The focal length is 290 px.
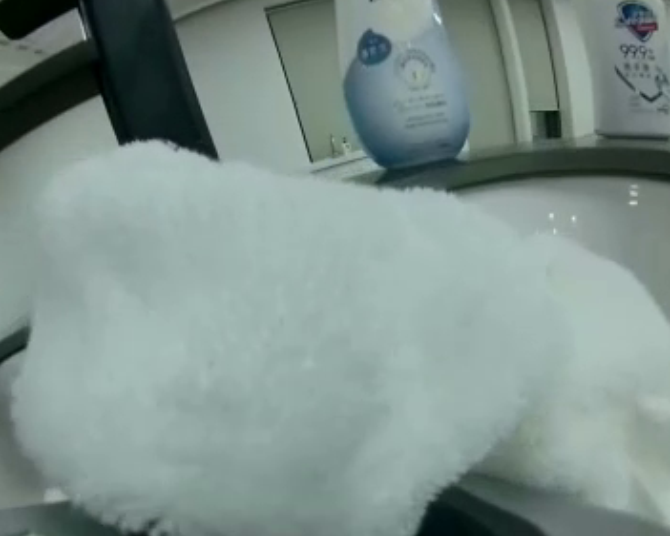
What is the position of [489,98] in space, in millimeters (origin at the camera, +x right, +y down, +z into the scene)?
(1825, -2106, 3096)

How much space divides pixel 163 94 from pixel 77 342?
0.424 feet

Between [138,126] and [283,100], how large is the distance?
3.129 metres

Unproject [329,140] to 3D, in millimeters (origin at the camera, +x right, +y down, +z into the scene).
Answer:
(-62, -1373, 3050)

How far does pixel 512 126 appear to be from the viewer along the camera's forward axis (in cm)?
322.8

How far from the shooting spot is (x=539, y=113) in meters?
3.262

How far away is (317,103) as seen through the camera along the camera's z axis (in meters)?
2.919

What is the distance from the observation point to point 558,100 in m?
3.144

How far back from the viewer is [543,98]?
123.92 inches

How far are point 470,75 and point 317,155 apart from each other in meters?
2.055

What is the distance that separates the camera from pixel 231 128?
2.794 m

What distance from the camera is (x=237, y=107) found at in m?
2.743

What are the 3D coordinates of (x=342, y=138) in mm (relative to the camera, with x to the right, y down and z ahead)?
(75, -1331, 2908)

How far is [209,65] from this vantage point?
101.22 inches

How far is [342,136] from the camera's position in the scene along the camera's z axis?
3.058m
